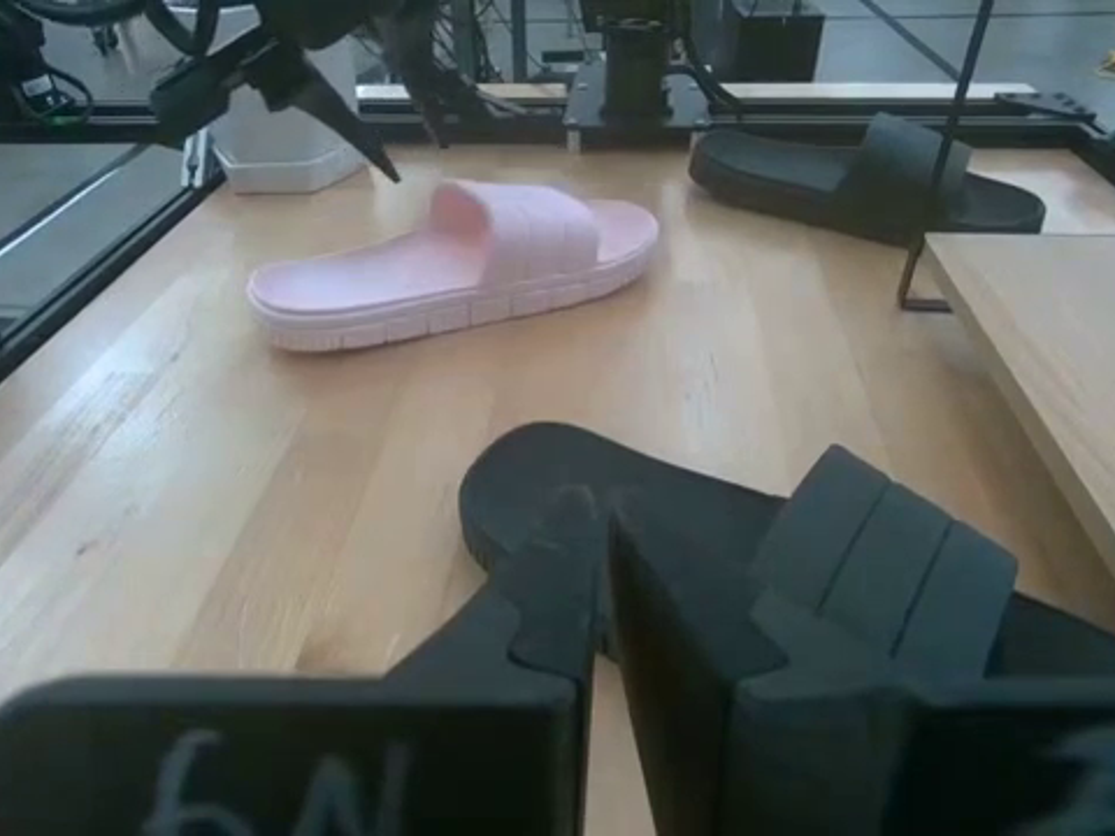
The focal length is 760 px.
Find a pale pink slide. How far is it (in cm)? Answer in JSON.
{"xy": [523, 251], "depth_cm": 41.4}
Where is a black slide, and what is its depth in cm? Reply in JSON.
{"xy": [849, 189], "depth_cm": 50.4}
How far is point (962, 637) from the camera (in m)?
0.210
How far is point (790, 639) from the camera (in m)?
0.066
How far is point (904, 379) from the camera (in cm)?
39.0
